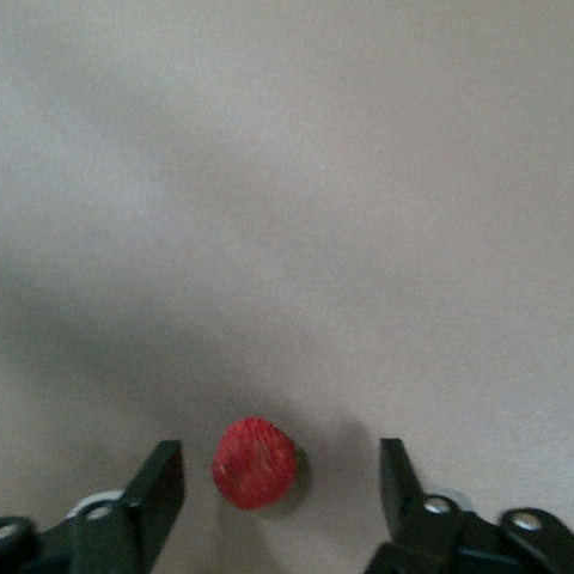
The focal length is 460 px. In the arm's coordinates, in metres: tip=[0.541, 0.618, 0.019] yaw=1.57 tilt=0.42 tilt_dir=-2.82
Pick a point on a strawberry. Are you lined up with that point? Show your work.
Strawberry: at (255, 462)
Going straight down, the gripper lands at: (283, 456)
Gap right in the picture ≈ -0.010 m
Gap up in the picture ≈ -0.002 m
Picture right, in the arm's axes = (cos(yaw), sin(yaw)) = (cos(1.57), sin(1.57)) = (0.001, 1.000)
Picture up, in the arm's axes = (-sin(yaw), cos(yaw)) = (-1.000, 0.001)
Move = gap right * picture right + gap up * picture up = -0.010 * (0.001, 1.000) + (-0.002) * (-1.000, 0.001) = (0.002, -0.010) m
Goal = tip + move = (0.541, 0.618) + (0.002, -0.010) = (0.543, 0.608) m
Distance to move = sqrt(0.002^2 + (-0.010)^2) = 0.010 m
Lined up (within 0.02 m)? 0.010 < 0.02, so yes
